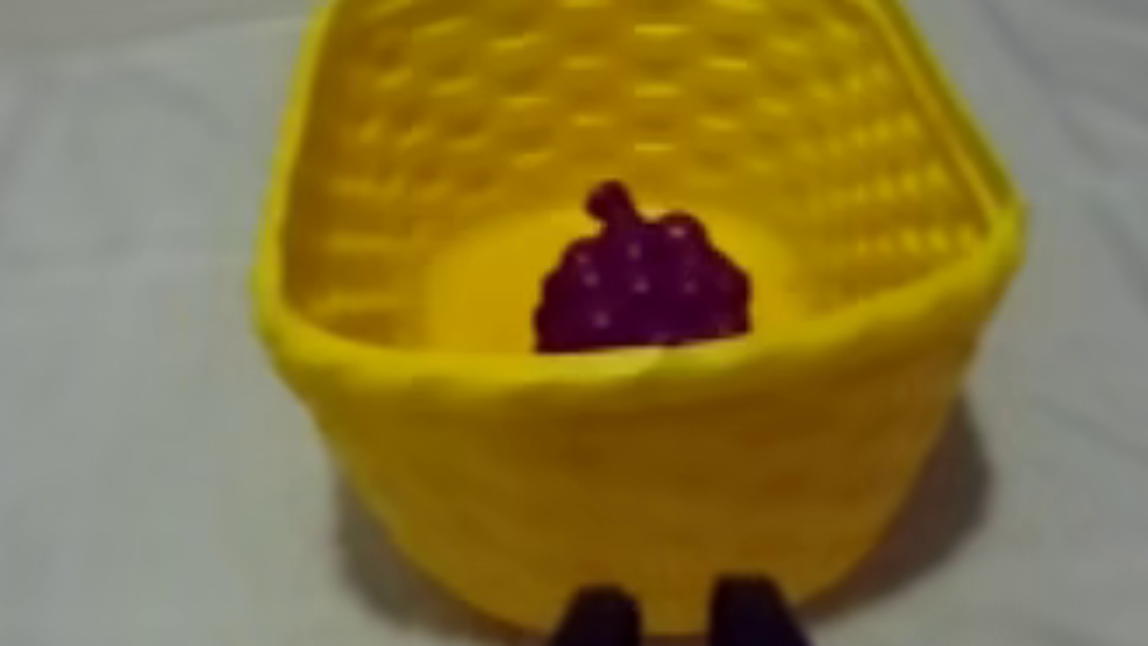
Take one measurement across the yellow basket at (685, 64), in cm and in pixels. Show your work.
Real size ≈ 16.6 cm
Edge pixels: (256, 282), (1006, 282)
Size in the image = 1006 - 256 = 750 px
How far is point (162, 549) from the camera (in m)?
0.368
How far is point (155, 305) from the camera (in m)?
0.456
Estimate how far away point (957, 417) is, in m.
0.411
